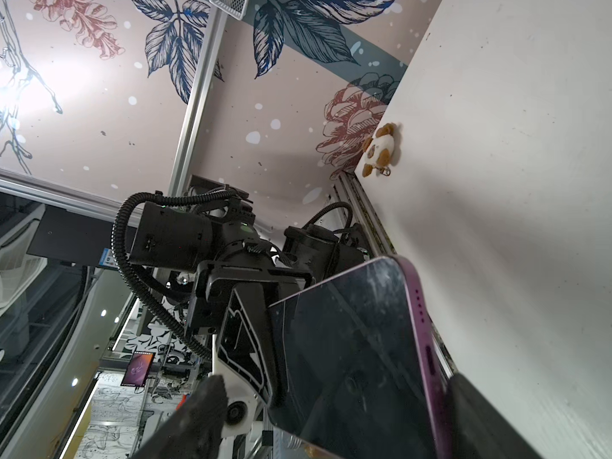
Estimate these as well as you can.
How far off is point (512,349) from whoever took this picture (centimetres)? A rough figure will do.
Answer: 24 centimetres
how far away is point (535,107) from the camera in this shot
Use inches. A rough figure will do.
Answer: 11 inches
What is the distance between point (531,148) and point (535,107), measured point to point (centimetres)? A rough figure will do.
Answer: 4 centimetres
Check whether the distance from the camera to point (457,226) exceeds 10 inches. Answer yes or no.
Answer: yes
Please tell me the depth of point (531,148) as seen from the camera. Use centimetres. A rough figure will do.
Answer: 27 centimetres
